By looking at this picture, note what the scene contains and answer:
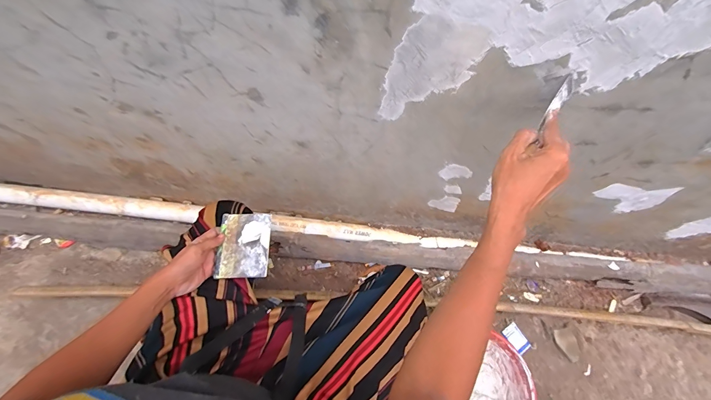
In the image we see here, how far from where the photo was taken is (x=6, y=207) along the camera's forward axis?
0.855 m

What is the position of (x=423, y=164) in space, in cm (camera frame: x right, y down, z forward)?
(12.4, -6.4, 60.1)

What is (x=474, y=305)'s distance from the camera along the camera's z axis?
35.0 centimetres

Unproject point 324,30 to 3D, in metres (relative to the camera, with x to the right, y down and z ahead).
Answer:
(-0.035, -0.196, 0.384)

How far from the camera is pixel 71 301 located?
0.802m

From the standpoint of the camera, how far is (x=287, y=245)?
32.64 inches

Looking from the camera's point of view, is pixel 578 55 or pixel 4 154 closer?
pixel 578 55

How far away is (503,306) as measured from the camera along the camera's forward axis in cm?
78.7

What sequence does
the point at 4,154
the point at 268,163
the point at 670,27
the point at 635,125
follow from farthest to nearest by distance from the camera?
1. the point at 4,154
2. the point at 268,163
3. the point at 635,125
4. the point at 670,27

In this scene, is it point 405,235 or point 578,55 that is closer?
point 578,55

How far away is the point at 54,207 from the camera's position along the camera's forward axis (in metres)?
0.852

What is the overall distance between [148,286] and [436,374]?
1.388ft

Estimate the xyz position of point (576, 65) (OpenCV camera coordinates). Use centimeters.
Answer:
(26.1, -15.8, 39.2)

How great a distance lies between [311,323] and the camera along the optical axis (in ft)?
1.928

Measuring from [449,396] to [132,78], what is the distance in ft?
1.904

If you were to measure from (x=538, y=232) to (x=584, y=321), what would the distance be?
266 millimetres

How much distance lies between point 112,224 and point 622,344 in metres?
1.303

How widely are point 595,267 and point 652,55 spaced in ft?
2.077

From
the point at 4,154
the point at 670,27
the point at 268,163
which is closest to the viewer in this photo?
the point at 670,27

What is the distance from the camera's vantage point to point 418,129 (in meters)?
0.516

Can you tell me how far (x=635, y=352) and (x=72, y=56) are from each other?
1.264 meters

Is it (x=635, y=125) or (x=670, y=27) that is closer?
(x=670, y=27)

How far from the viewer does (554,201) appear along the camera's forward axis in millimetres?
659
